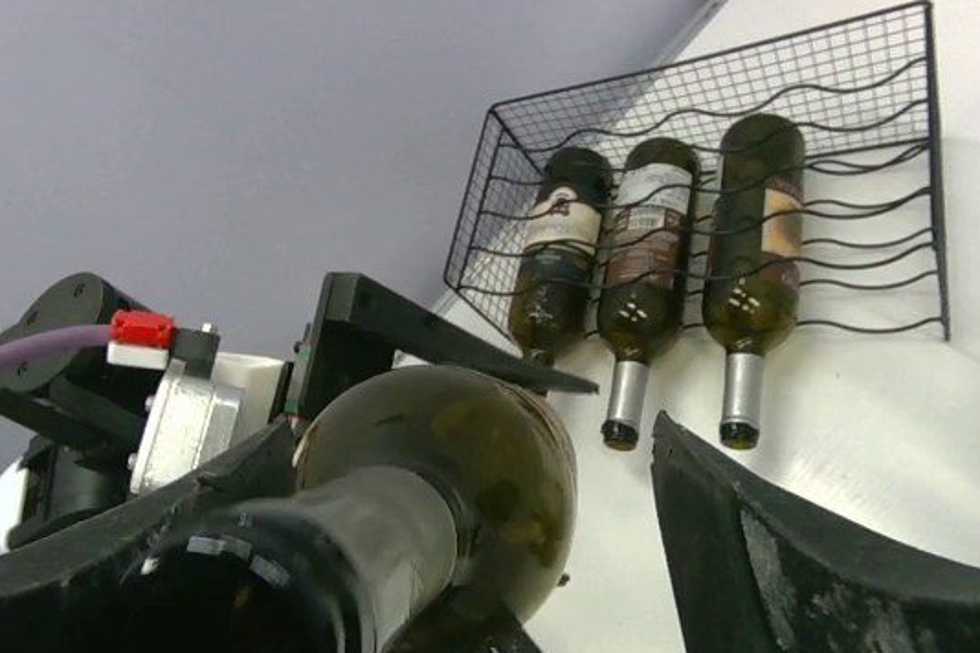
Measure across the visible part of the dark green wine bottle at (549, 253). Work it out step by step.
Actual span ≈ 6.7 cm
Opposite edges: (524, 248), (594, 262)
Span in the image = √((594 - 524)² + (262 - 248)²) = 71 px
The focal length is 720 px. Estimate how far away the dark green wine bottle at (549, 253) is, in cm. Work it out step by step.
Distance from the camera = focal length · actual span / span in the image = 720 · 6.7 / 71 = 67.9 cm
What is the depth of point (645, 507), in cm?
59.6
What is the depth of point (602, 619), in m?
0.571
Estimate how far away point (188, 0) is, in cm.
56.0
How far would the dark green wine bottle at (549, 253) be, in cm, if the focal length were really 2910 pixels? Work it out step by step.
Distance from the camera = focal length · actual span / span in the image = 2910 · 6.7 / 71 = 274.6 cm
